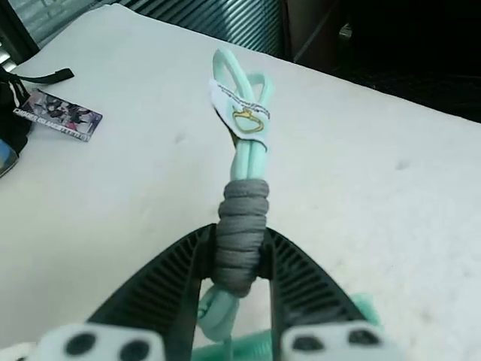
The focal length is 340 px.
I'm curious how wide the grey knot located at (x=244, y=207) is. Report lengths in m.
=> 0.018 m.
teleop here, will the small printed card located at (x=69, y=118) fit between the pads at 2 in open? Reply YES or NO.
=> YES.
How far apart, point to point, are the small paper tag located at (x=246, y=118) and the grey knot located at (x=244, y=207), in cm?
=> 3.9 cm.
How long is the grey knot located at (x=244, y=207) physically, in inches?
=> 1.7 in.
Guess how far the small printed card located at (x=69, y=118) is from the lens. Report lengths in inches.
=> 17.6 in.
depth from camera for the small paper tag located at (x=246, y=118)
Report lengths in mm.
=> 144 mm.
